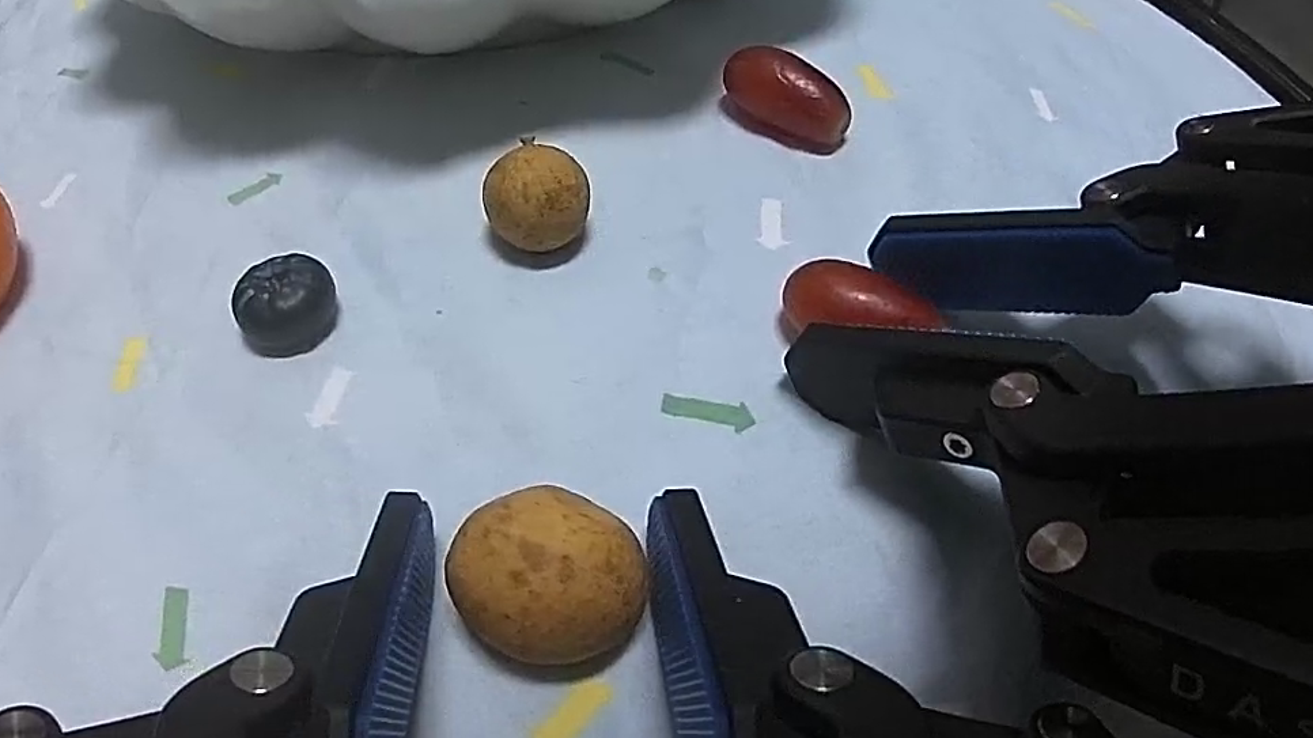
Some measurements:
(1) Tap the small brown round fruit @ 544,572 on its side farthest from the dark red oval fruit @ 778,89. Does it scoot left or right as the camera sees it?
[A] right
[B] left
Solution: [A] right
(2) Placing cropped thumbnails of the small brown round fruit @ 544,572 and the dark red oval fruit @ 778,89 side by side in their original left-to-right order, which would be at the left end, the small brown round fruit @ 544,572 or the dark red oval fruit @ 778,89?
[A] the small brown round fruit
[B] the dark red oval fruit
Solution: [A] the small brown round fruit
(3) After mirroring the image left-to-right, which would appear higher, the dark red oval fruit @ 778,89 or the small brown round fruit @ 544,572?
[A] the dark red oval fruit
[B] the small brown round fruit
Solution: [A] the dark red oval fruit
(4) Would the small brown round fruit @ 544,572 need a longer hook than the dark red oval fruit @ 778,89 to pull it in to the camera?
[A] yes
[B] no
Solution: [B] no
